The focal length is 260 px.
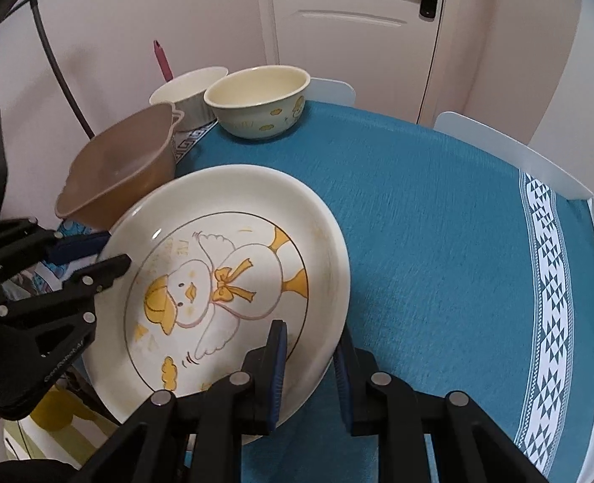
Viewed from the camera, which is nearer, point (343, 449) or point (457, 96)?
point (343, 449)

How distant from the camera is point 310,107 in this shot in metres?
0.264

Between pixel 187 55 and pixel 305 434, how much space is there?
3.109 feet

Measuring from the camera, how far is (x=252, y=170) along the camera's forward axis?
154mm

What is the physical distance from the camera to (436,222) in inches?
6.86

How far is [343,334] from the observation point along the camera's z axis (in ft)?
0.325

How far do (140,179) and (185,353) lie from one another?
4.84 inches

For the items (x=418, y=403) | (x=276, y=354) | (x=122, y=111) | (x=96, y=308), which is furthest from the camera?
(x=122, y=111)

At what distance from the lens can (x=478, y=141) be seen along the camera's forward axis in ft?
0.688

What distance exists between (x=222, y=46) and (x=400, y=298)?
1.013 metres

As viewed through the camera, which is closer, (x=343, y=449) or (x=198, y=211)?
(x=343, y=449)

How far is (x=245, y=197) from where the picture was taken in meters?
0.163

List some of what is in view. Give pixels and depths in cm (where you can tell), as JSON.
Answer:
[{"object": "white door", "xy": [348, 31]}, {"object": "blue tablecloth", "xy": [432, 237], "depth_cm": 16.8}]

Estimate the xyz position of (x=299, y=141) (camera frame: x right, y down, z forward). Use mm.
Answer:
(2, -95, 233)

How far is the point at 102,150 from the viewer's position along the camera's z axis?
0.695 ft

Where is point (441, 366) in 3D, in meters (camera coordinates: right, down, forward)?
(0.084, 0.071, 0.120)

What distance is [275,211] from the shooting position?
154 mm

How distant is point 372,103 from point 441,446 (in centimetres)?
120.6
